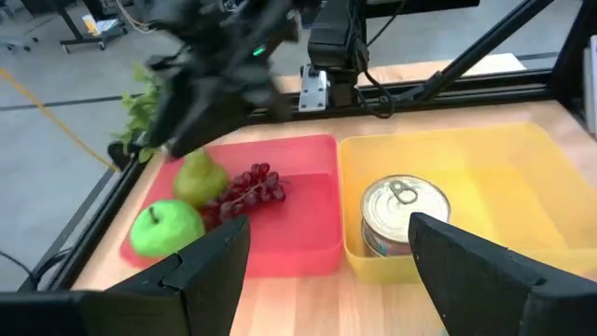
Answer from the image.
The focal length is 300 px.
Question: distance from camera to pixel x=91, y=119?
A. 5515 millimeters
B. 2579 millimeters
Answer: B

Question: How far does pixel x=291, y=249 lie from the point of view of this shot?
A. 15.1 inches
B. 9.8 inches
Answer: A

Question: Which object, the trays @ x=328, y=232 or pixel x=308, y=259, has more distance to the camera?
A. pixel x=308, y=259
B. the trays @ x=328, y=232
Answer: B

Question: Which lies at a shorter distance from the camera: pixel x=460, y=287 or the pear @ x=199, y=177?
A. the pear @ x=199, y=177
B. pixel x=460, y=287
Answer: B

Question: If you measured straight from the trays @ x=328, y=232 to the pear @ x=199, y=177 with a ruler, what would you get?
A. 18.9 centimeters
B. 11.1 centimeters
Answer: A

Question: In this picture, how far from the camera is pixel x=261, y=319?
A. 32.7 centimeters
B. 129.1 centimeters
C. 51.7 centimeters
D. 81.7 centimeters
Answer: A

